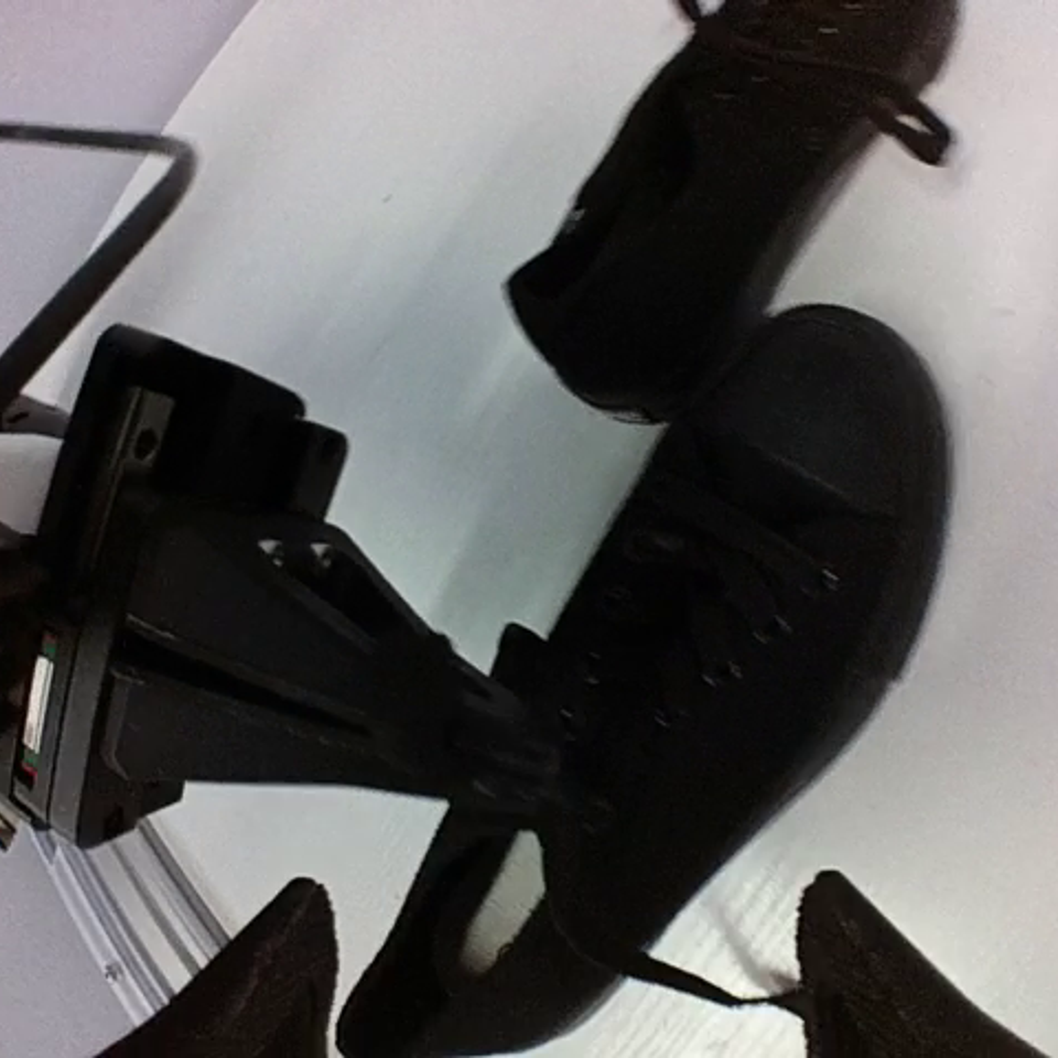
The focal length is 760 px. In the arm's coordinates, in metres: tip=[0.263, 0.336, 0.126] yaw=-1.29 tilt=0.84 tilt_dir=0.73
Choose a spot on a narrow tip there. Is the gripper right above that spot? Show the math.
Narrow tip there: at (512, 752)
Spot straight below the gripper: (746, 826)
Error right in the picture ≈ -0.025 m
Error up in the picture ≈ 0.022 m
Picture right, in the arm's axes = (cos(yaw), sin(yaw)) = (cos(-1.29), sin(-1.29)) = (0.277, -0.961)
Picture up, in the arm's axes = (-sin(yaw), cos(yaw)) = (0.961, 0.277)
Move = error right * picture right + error up * picture up = -0.025 * (0.277, -0.961) + 0.022 * (0.961, 0.277) = (0.014, 0.030) m
Target = tip + move = (0.263, 0.336) + (0.014, 0.030) = (0.277, 0.366) m
Distance to move = sqrt(0.014^2 + 0.030^2) = 0.033 m
Lined up (within 0.02 m)? 0.033 >= 0.02, so no
